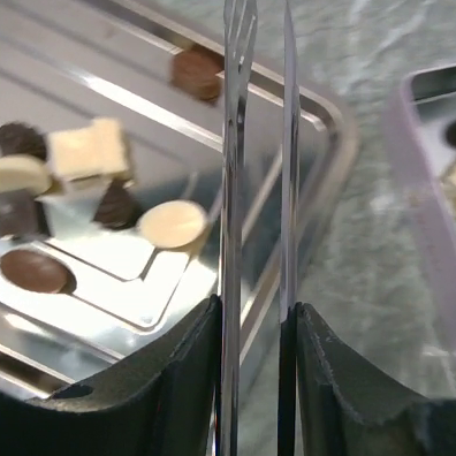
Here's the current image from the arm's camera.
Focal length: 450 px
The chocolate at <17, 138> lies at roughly twenty-seven centimetres from the camera.
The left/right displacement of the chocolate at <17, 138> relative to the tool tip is fifteen centimetres to the left.
